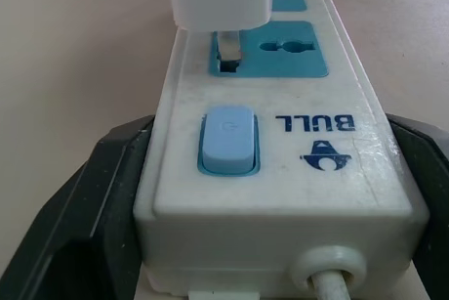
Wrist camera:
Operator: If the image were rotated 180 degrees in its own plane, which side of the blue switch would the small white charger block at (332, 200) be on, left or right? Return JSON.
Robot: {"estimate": "left"}
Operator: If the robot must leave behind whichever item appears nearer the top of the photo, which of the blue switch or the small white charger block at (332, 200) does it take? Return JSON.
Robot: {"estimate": "the small white charger block"}
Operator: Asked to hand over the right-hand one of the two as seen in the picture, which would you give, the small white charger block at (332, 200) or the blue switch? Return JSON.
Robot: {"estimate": "the small white charger block"}
